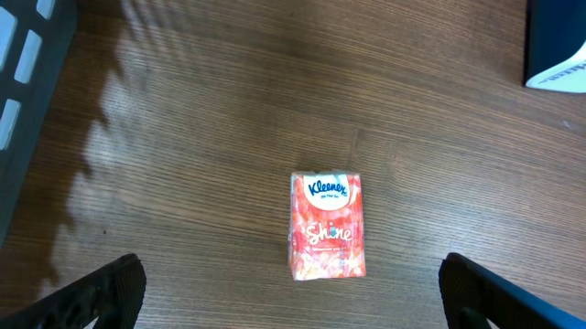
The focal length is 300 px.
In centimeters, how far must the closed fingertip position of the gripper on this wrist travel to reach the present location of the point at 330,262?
12.0

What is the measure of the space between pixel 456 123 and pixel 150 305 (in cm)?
29.1

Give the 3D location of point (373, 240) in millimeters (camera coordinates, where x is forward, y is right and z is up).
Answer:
(248, 66, -63)

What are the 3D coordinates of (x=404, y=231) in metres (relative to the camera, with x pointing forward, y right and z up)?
(0.254, 0.095, -0.057)

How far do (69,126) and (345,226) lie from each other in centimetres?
20.5

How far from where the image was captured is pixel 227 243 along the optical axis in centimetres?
22.5

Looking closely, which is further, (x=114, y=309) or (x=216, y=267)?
(x=216, y=267)

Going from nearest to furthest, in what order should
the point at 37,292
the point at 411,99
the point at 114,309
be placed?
the point at 114,309 → the point at 37,292 → the point at 411,99

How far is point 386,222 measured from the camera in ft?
0.823

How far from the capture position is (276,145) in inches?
9.19

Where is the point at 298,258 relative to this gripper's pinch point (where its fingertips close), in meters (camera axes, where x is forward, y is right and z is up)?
(0.109, 0.004, -0.030)

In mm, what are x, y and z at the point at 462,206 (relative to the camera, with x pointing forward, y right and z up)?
(266, 152, -38)

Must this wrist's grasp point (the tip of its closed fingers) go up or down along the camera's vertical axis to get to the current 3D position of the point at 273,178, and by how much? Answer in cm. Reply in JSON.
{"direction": "up", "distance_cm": 2.3}

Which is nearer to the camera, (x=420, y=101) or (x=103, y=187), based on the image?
(x=103, y=187)

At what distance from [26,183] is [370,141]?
0.253 metres

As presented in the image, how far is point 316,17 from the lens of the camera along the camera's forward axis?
24.2 centimetres

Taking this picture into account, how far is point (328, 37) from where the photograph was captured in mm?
244

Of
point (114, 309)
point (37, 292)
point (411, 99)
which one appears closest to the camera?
point (114, 309)

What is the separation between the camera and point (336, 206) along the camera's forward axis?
0.681ft

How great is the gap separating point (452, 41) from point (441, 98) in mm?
54

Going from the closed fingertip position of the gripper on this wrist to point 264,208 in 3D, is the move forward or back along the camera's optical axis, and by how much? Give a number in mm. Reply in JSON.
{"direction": "forward", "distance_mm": 135}

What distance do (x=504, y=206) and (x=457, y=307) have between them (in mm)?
241

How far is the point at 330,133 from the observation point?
242mm

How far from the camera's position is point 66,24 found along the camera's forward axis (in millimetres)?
198

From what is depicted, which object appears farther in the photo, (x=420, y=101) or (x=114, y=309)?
(x=420, y=101)

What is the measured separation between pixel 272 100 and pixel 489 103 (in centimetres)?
20.2

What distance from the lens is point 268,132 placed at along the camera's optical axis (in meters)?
0.232
